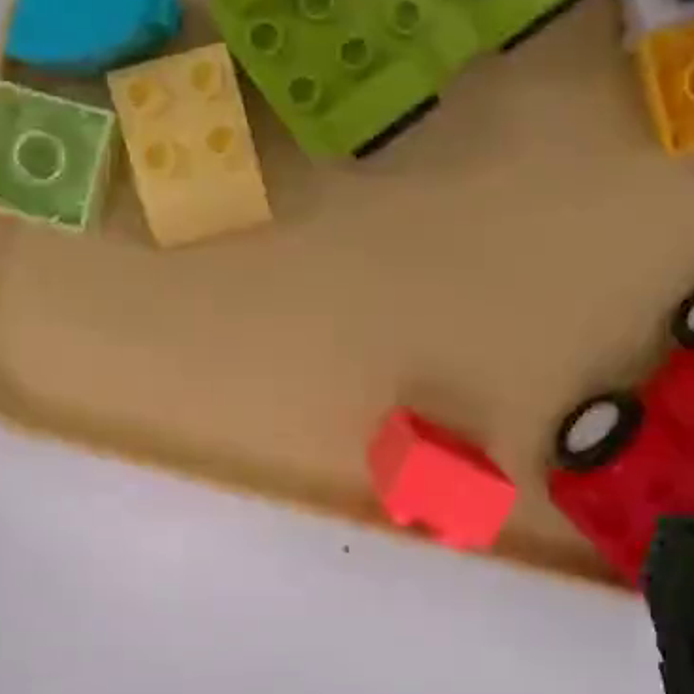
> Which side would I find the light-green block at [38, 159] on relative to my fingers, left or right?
left
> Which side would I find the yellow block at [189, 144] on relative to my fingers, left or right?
left
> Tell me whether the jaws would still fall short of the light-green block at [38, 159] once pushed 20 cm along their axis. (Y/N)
N
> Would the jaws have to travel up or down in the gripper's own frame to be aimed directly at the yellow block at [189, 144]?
up
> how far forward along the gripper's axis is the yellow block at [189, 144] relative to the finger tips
119 mm
